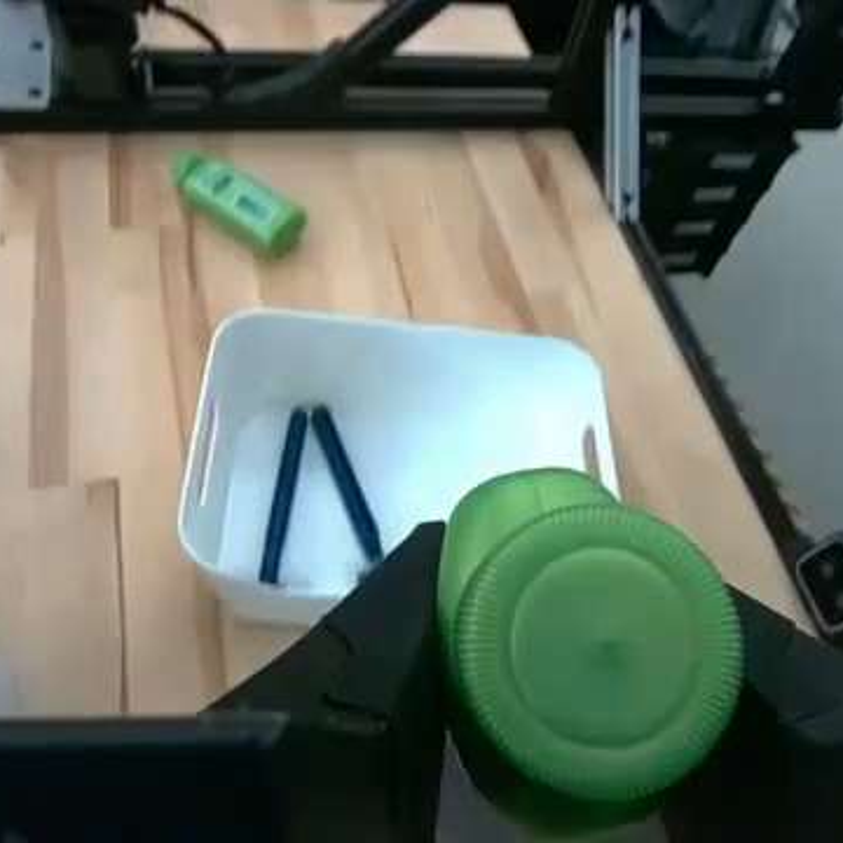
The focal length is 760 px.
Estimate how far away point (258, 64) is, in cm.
57.8
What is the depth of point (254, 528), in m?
0.394
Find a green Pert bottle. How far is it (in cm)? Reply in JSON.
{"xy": [242, 207], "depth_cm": 48.9}
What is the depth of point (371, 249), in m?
0.523
